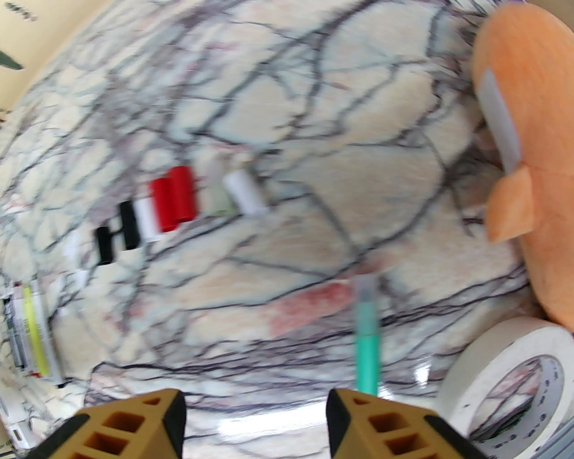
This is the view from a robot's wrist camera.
Ranking the slim green marker barrel at pixel (367, 345) and pixel (49, 409) by distance from the camera, which comes out farther? Use a full sentence. Answer: Looking at the slim green marker barrel at pixel (367, 345) and pixel (49, 409), the one further back is pixel (49, 409).
How far into the scene is pixel (365, 151), counting from the camera? [cm] Tell me briefly. Answer: From the viewpoint of this photo, pixel (365, 151) is 17.6cm away.
how far the slim green marker barrel at pixel (367, 345) from pixel (365, 151)
[cm] Use a full sentence. Answer: The straight-line distance between the slim green marker barrel at pixel (367, 345) and pixel (365, 151) is 11.7cm.
How far apart, point to point, are pixel (159, 271) and pixel (267, 388)? [cm] Use a full sentence. Answer: A straight line from pixel (159, 271) to pixel (267, 388) would be 11.6cm long.
What depth would a depth sensor at the camera report for pixel (289, 156)? [cm] Tell me briefly. Answer: Pixel (289, 156) sits 19.3cm from the camera.
Camera distance of pixel (159, 271)? [cm] Use a full sentence. Answer: Relative to the camera, pixel (159, 271) sits at a depth of 21.9cm.
